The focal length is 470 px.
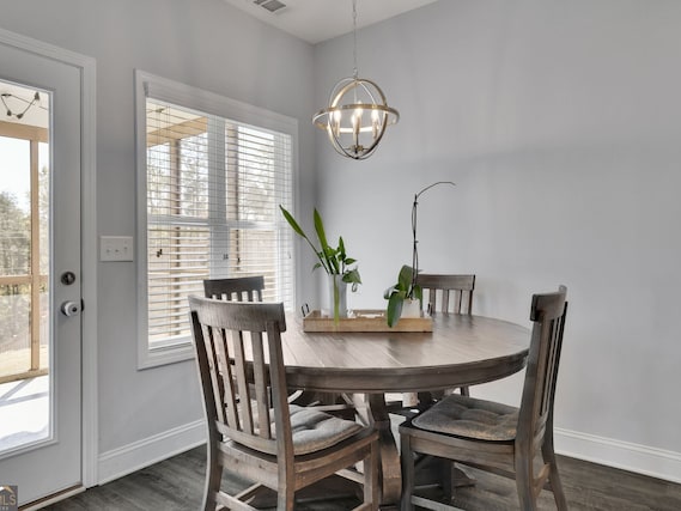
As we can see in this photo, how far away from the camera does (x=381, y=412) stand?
1.97 metres

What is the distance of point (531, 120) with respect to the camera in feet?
9.51

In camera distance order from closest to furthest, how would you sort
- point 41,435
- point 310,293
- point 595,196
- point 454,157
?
point 41,435
point 595,196
point 454,157
point 310,293

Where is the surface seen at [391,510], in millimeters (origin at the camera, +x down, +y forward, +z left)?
(1109, 2050, -222)

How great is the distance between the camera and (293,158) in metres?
3.72

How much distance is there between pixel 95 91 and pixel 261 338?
1.78 m

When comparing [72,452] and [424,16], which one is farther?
[424,16]

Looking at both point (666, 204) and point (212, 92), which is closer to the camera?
point (666, 204)

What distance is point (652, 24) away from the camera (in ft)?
8.29

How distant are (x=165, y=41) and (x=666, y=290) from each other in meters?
3.10

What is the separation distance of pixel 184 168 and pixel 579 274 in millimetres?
2438

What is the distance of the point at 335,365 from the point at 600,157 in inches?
81.3

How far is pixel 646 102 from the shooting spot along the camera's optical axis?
2.55 metres

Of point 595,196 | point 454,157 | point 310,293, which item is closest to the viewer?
point 595,196

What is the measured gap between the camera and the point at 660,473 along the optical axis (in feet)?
8.18

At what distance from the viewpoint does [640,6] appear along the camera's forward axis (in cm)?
256

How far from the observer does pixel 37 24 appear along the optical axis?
7.15 ft

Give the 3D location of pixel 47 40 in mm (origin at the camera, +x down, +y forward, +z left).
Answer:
(-1037, 2210, 1412)

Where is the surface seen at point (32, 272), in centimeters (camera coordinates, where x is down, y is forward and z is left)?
(8, 216, 145)

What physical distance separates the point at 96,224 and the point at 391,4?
244cm

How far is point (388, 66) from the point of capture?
3487 mm

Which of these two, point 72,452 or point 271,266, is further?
point 271,266

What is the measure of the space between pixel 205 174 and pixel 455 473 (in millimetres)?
2277
